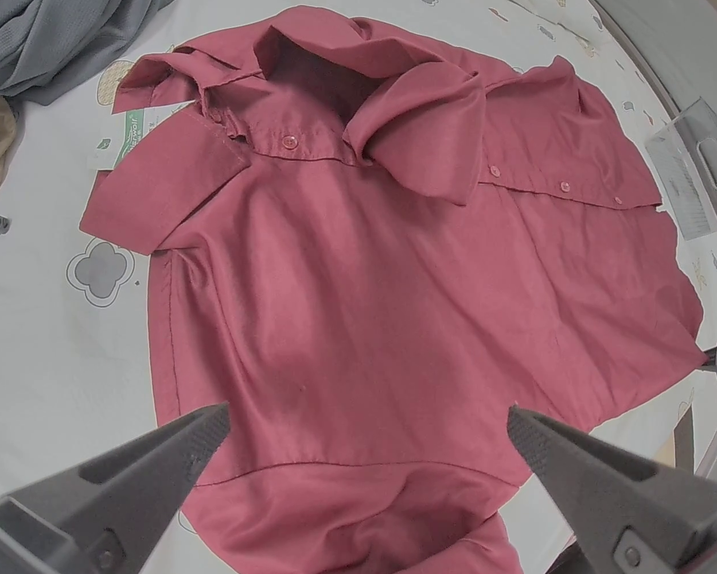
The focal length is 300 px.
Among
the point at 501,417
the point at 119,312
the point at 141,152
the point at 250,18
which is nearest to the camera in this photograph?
the point at 141,152

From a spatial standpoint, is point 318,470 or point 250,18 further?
point 250,18

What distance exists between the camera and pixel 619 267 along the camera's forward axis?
259mm

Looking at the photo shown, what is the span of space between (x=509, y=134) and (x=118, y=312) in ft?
1.23

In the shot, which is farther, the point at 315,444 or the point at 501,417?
the point at 501,417

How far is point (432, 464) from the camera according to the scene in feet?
0.55

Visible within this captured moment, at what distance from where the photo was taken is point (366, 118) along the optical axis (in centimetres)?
15.2

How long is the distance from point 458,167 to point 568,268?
0.19 m

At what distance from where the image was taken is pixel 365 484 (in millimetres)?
155

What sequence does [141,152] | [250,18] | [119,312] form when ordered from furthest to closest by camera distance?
[250,18]
[119,312]
[141,152]

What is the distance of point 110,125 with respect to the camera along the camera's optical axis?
0.17 meters

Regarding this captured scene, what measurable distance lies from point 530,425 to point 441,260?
0.491ft

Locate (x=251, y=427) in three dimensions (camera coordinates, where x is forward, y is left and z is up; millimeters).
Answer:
(159, 62, -82)

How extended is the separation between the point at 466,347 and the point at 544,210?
161 millimetres

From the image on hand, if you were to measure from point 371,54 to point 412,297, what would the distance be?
0.15 meters

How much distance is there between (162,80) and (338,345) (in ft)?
0.83

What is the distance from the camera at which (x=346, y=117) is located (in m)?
0.22

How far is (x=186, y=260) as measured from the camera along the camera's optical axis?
6.24 inches

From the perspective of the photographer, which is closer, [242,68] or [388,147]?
[388,147]

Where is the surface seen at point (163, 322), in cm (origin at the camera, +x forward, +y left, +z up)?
(15.4, 11.3, -2.2)

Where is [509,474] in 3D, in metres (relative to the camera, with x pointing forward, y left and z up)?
(0.175, -0.104, -0.132)

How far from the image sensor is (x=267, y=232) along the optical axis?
0.570ft

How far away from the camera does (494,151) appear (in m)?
0.25
